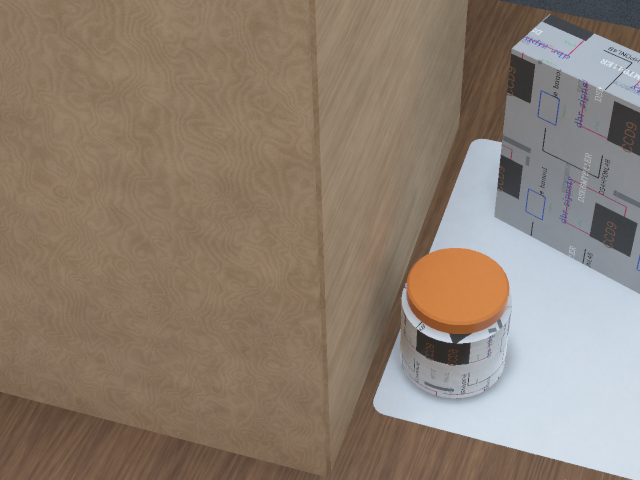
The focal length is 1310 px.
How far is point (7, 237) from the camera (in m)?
0.94
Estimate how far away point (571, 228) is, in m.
1.16
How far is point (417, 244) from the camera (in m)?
1.20
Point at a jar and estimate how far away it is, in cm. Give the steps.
Pixel: (455, 322)
Endpoints: (453, 397), (458, 248)
Size in pixels = √((458 − 453)² + (397 − 248)²) = 149 px
Actual size ≈ 12.2 cm
Depth = focal length × actual size / size in pixels = 1310 × 12.2 / 149 = 107.3 cm
